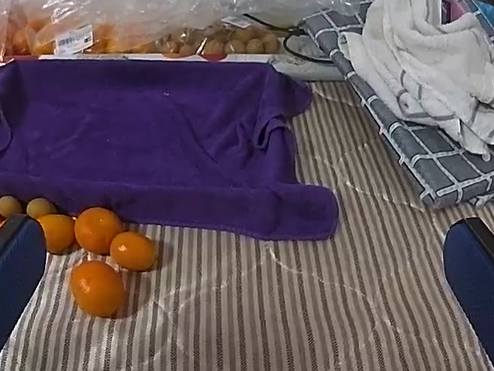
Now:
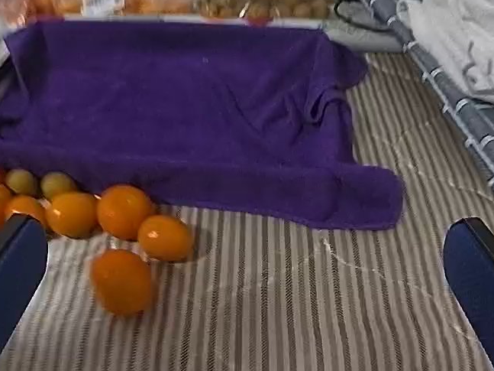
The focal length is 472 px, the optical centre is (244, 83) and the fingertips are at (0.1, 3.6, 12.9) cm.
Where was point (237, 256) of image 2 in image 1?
[194, 265]
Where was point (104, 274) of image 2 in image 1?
[82, 281]
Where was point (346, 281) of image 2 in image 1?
[288, 283]
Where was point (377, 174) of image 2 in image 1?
[315, 192]
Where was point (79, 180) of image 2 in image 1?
[58, 204]
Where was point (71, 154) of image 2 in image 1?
[49, 181]
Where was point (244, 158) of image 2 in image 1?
[200, 181]
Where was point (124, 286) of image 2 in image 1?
[100, 290]
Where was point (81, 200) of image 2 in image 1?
[60, 221]
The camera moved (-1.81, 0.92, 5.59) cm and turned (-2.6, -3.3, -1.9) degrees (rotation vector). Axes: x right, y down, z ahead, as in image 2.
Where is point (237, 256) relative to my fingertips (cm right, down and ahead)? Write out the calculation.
In image 1: (194, 265)
Lens distortion: too large to triangulate
Depth: about 30.5 cm
Right of the camera: about -0.5 cm
Down from the camera: about 11.7 cm
From the fingertips = (right, down, depth) - fingertips = (-0.5, 11.7, 30.5) - (0.1, 3.6, 12.9) = (-0.6, 8.1, 17.6) cm
Between the fingers? no
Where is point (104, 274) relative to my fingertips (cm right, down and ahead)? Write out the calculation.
In image 1: (82, 281)
Lens distortion: too large to triangulate
Depth: about 25.6 cm
Right of the camera: about -8.4 cm
Down from the camera: about 11.3 cm
From the fingertips = (right, down, depth) - fingertips = (-8.4, 11.3, 25.6) - (0.1, 3.6, 12.9) = (-8.5, 7.7, 12.7) cm
Between the fingers? no
